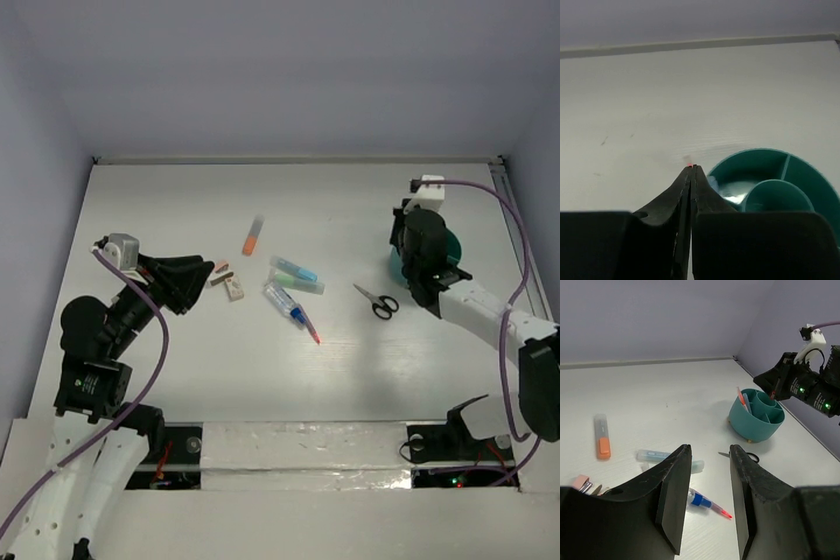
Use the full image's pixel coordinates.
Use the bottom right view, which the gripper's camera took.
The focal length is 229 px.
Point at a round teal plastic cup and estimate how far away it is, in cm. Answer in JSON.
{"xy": [755, 429], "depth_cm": 61.9}
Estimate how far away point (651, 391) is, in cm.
65.3
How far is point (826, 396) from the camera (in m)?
0.415
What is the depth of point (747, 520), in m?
0.069
